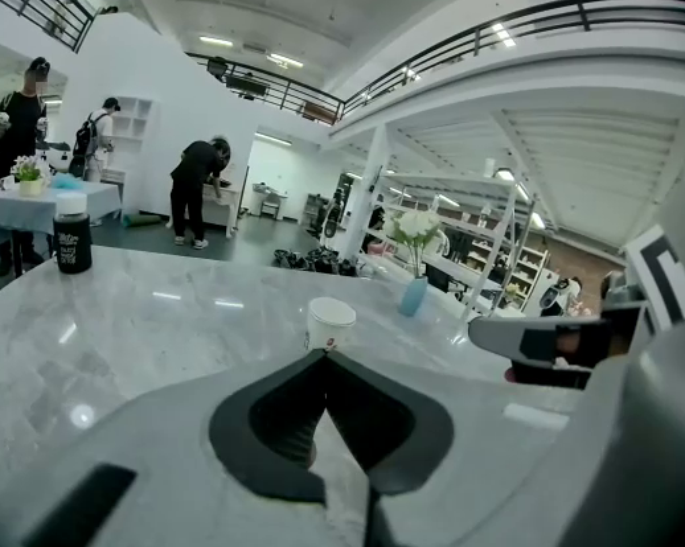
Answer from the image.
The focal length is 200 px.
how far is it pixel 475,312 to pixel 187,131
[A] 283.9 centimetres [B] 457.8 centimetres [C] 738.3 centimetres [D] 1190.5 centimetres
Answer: B
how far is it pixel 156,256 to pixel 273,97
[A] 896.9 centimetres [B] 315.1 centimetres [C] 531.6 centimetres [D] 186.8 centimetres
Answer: C
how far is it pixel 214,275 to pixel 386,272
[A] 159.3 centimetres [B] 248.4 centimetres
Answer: B
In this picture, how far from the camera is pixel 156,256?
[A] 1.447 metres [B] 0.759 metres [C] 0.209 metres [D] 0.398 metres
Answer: D
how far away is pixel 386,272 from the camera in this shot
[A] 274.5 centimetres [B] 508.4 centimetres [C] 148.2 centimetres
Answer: A
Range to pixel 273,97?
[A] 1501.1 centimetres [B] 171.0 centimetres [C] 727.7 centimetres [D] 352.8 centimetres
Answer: D
